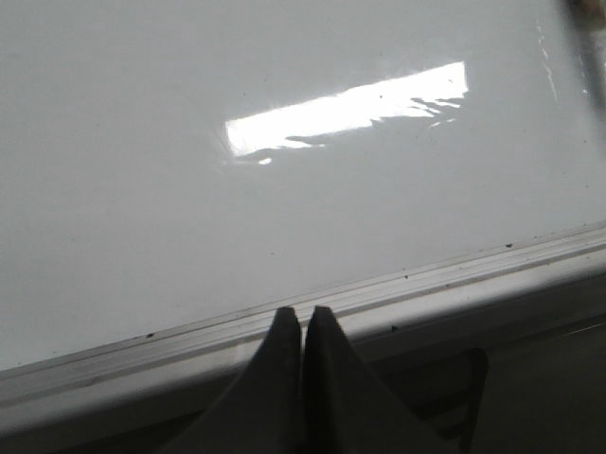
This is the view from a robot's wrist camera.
> How far does the camera sit from the spot at (57,166)? I need it in inches.
6
> the depth at the spot at (417,422)? I need it in inches.
3
> Which would the camera see as farther away: the spot at (126,163) or the spot at (244,430)?
spot at (126,163)
> distance camera the spot at (26,400)
I need it in inches.
5
